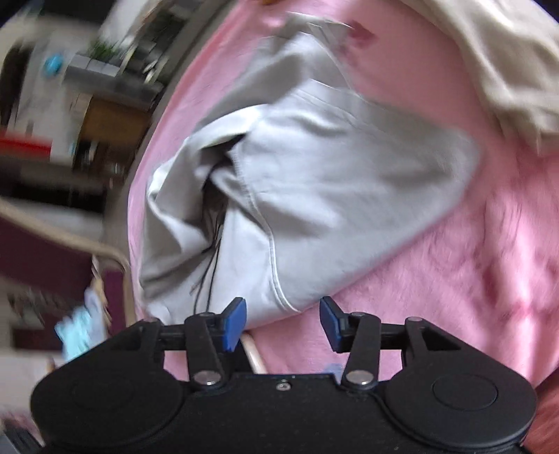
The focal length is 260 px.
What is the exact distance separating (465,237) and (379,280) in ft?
0.189

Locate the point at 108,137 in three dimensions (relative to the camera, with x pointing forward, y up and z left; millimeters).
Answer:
(1720, 895, 1494)

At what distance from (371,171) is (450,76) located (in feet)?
0.297

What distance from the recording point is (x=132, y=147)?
193.5cm

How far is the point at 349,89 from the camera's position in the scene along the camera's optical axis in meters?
0.174

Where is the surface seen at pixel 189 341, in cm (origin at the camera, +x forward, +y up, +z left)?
(7.3, -3.0, 2.9)

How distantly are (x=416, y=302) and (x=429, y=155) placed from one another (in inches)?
3.41

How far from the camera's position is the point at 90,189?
2849 millimetres

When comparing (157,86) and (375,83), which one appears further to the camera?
(157,86)

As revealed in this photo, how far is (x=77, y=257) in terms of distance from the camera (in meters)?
0.501

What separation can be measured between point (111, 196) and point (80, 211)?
0.684 meters

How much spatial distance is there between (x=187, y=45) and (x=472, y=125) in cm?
230.9

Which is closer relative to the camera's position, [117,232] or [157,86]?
[157,86]

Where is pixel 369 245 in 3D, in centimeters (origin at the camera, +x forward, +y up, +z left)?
(15.1, -0.1, -5.1)

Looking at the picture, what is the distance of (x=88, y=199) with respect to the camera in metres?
2.935

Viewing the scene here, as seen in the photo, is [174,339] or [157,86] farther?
[157,86]

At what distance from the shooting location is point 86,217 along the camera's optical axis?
279.3cm

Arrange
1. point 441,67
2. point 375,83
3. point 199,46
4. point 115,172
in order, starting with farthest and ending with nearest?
point 115,172, point 199,46, point 375,83, point 441,67

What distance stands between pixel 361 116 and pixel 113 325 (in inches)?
21.29

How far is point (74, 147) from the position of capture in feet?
6.035

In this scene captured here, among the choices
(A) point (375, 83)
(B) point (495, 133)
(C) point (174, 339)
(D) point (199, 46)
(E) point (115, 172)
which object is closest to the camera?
(C) point (174, 339)

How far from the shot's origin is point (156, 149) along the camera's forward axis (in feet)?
1.512

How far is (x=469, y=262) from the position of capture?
114mm
